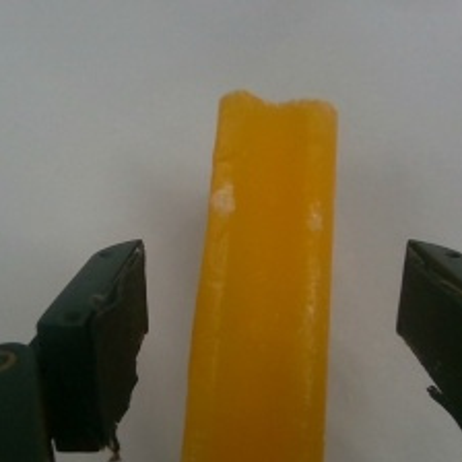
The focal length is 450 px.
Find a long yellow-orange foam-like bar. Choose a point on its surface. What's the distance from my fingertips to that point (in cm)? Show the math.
Where the fingertips would meet: at (271, 273), depth ≈ 11.2 cm
Long yellow-orange foam-like bar: at (254, 440), depth ≈ 8.5 cm
Ahead = object depth - fingertip depth = 8.5 - 11.2 = -2.7 cm
Right of the fingertips ≈ -0.5 cm
Down from the fingertips ≈ 3.0 cm
Distance = sqrt(ahead^2 + right^2 + down^2) = sqrt((-2.7)^2 + (-0.5)^2 + 3.0^2) = 4.1 cm
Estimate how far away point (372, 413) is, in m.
0.151
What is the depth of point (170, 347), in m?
0.158
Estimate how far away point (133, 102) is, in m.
0.180
